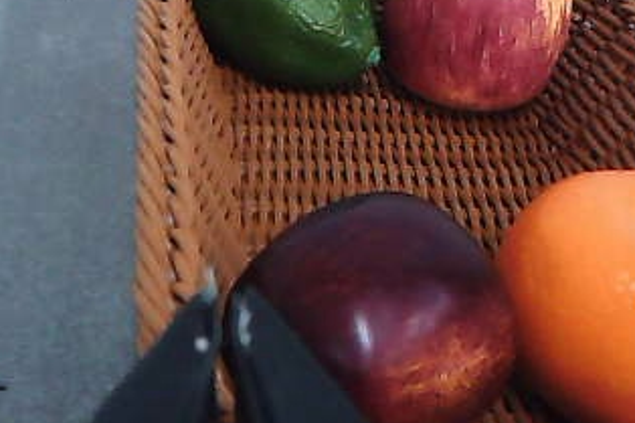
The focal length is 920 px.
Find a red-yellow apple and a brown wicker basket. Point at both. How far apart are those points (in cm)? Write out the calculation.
Red-yellow apple: pixel (476, 7), depth ≈ 33.5 cm
Brown wicker basket: pixel (237, 154), depth ≈ 33.9 cm
Gap across the image ≈ 10.3 cm
Depth gap = 33.9 - 33.5 = 0.4 cm
Straight-line distance = √(gap across the image² + depth gap²) = √(10.3² + 0.4²) = 10.3 cm
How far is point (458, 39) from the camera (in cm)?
34.0
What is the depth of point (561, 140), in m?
0.36
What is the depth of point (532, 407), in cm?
24.9
